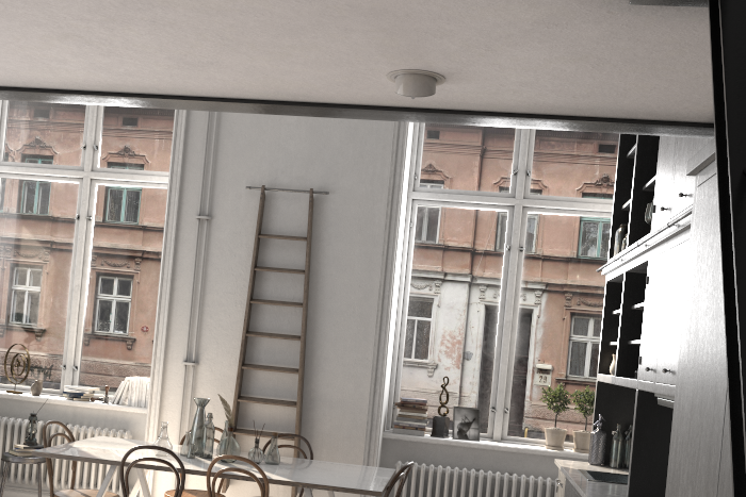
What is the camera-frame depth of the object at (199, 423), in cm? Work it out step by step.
Edges: (200, 397), (196, 456)
True span across the view: about 40.9 cm
Span in pixels = sqrt((200 - 196)^2 + (456 - 397)^2) = 59 px
Focal length: about 950 px
Distance from the camera = focal length * true span / span in pixels = 950 * 40.9 / 59 = 658.6 cm
